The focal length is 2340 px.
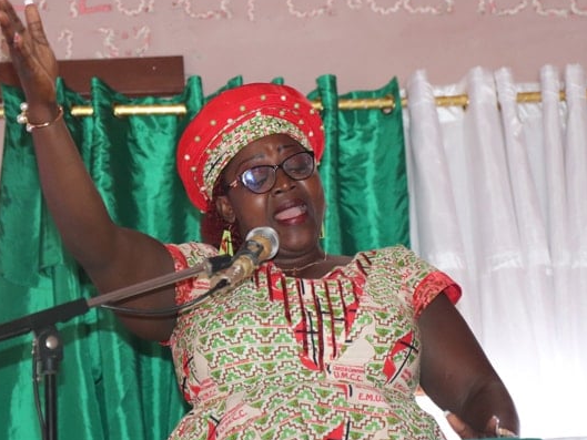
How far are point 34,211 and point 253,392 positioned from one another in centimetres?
153

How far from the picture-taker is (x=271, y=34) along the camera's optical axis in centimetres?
613

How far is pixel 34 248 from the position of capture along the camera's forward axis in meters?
5.35

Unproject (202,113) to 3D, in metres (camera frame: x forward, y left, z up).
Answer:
(4.70, 0.18, 0.21)

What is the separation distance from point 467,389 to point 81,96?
5.59ft

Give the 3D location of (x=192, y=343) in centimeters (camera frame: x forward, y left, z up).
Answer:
(427, 18, -22)

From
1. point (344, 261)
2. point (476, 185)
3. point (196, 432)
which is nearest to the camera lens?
point (196, 432)

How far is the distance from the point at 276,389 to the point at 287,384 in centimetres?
4

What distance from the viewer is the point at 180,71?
5.92 metres

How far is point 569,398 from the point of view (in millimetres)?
5360

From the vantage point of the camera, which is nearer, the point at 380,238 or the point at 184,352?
the point at 184,352

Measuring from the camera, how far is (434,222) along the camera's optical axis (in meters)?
5.54

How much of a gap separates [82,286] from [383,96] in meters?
0.90

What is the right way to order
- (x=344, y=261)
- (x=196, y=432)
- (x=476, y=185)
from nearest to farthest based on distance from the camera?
1. (x=196, y=432)
2. (x=344, y=261)
3. (x=476, y=185)

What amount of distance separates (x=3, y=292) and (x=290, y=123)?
903mm

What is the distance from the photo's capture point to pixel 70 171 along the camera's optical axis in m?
4.02

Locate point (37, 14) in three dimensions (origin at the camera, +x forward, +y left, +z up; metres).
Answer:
(3.73, 0.41, 0.33)

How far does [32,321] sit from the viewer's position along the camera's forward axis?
319 centimetres

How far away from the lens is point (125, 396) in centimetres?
514

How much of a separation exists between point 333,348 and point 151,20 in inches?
84.3

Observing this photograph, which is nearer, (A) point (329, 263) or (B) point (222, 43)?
(A) point (329, 263)

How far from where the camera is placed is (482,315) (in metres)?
5.48
